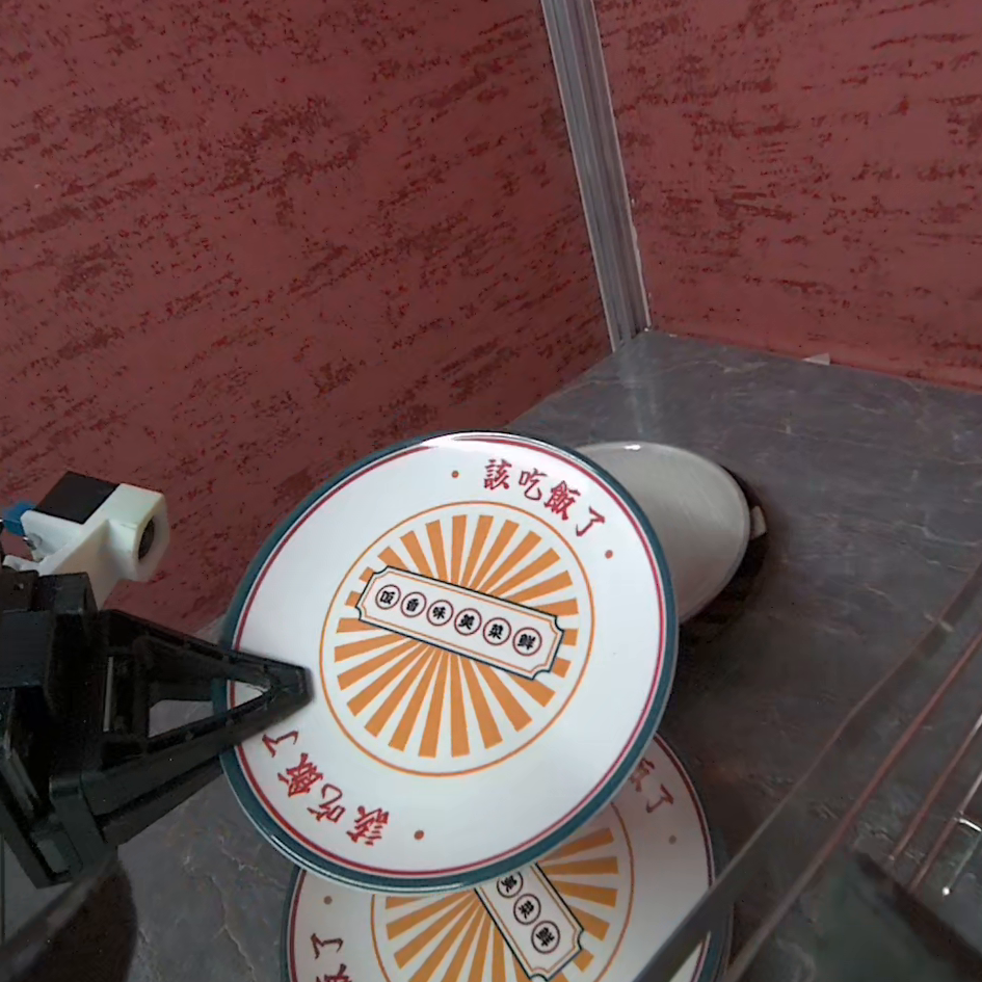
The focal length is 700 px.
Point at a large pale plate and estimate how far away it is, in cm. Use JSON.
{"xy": [460, 586], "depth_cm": 29.1}
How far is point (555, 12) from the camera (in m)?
0.66
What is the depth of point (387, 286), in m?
0.66
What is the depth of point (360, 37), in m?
0.58
